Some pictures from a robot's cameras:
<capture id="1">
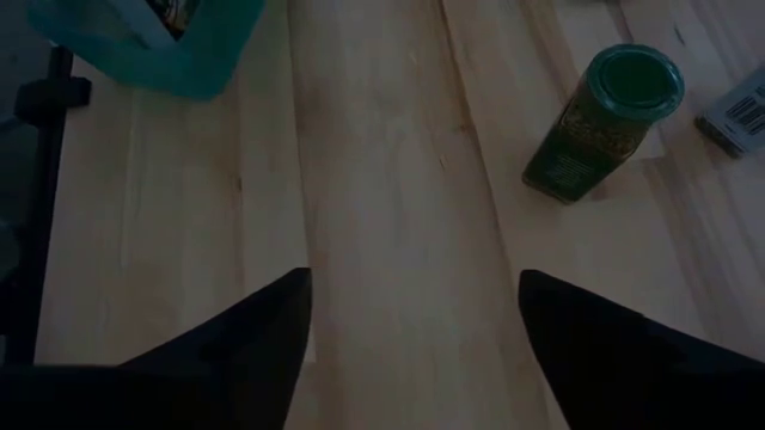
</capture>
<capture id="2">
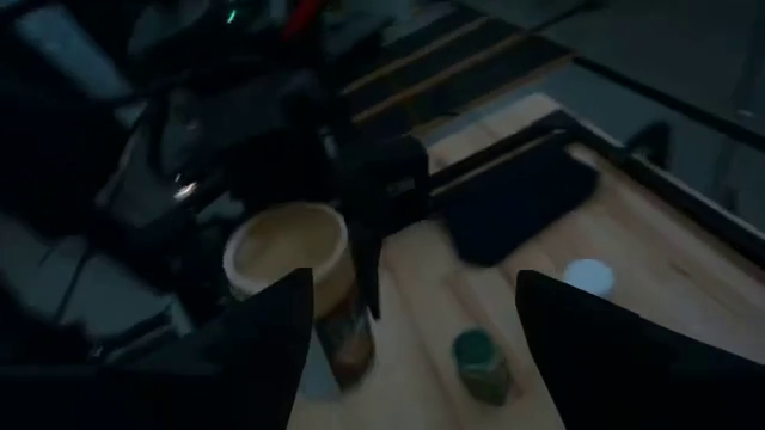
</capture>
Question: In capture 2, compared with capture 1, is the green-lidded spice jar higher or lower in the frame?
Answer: lower

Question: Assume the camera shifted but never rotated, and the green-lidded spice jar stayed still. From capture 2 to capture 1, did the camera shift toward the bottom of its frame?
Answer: yes

